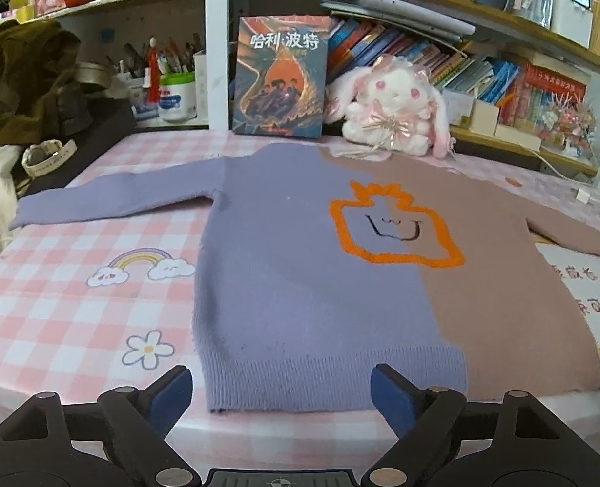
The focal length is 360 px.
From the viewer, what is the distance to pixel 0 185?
1.304ft

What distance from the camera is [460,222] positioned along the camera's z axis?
423 millimetres

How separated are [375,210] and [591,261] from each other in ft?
1.113

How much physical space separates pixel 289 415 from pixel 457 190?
421 millimetres

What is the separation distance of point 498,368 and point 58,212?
1.654 feet

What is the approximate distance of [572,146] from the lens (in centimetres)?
71.3

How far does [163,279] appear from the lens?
308 mm

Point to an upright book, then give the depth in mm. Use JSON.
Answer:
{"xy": [279, 76], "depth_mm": 602}

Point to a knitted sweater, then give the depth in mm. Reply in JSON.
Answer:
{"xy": [330, 288], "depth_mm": 303}

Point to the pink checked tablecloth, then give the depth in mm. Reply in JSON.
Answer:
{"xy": [47, 308], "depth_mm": 263}

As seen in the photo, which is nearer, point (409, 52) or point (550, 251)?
point (550, 251)

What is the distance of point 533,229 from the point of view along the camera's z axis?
44.0cm

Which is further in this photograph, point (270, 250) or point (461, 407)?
point (270, 250)

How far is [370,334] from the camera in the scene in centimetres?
26.3

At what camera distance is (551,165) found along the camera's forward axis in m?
0.698

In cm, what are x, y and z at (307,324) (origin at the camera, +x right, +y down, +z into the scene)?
(0.6, 6.0, 26.7)

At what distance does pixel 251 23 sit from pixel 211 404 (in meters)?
0.631

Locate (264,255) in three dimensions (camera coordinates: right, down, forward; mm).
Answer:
(-32, 11, 332)

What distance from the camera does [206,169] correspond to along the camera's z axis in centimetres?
48.1

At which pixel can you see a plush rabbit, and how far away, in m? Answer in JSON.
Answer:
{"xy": [389, 103], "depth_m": 0.590}
